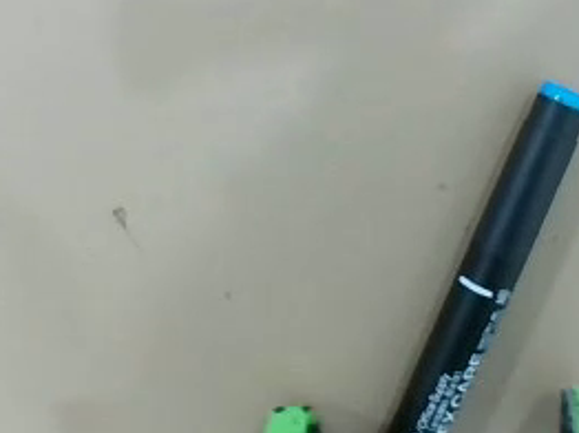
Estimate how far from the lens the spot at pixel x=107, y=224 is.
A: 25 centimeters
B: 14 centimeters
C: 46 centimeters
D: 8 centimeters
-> B: 14 centimeters
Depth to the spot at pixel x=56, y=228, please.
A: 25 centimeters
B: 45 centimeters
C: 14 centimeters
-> C: 14 centimeters
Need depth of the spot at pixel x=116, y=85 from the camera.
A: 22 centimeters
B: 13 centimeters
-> B: 13 centimeters
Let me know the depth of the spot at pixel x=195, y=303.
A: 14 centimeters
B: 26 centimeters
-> A: 14 centimeters
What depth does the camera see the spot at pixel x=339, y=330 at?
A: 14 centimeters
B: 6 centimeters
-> A: 14 centimeters
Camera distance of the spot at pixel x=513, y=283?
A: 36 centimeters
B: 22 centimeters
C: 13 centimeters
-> C: 13 centimeters
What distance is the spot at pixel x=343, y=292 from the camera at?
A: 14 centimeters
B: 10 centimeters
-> A: 14 centimeters
